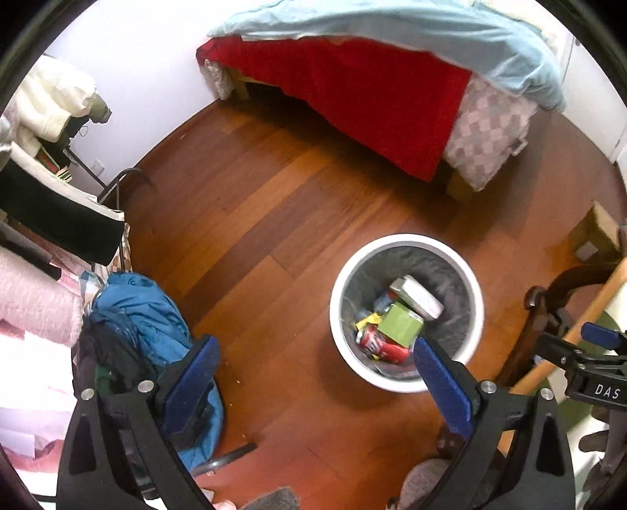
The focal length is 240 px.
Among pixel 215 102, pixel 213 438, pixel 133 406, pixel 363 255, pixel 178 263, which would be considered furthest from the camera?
pixel 215 102

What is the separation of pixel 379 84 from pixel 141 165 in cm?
137.1

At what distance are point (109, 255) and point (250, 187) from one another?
0.561m

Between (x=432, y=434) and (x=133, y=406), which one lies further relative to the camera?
(x=432, y=434)

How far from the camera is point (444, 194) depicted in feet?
2.361

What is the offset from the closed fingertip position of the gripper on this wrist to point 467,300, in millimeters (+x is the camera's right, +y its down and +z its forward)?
(254, 23, 212)

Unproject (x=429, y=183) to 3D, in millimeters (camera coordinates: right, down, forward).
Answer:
(402, -289, 746)

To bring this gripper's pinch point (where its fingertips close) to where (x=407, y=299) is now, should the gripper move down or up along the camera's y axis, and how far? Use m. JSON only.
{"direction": "down", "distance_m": 0.033}

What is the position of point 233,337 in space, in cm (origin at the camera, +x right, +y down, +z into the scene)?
(-23.3, 20.4, 63.9)

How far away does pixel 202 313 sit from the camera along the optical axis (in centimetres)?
68.3

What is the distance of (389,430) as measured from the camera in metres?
0.481

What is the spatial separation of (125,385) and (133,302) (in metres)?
0.221

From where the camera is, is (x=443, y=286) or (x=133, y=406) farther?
(x=443, y=286)

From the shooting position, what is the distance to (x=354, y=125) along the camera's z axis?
70.1 centimetres

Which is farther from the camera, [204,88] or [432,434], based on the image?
[204,88]

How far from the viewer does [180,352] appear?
0.502 m

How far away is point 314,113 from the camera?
1.005 metres

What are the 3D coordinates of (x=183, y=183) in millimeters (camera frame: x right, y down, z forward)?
(-617, -387, 957)

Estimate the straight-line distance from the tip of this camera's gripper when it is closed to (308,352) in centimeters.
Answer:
50.2

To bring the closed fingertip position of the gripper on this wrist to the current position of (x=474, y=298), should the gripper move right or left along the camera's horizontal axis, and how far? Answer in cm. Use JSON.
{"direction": "right", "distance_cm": 25.6}

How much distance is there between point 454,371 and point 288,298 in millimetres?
605

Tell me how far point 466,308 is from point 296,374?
43.6 cm

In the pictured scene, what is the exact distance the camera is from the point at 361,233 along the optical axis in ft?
2.329

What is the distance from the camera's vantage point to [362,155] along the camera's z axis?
840 mm

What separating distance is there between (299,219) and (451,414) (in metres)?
0.733

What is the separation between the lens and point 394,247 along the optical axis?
390 millimetres

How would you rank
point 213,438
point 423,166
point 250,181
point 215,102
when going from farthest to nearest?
1. point 215,102
2. point 250,181
3. point 423,166
4. point 213,438
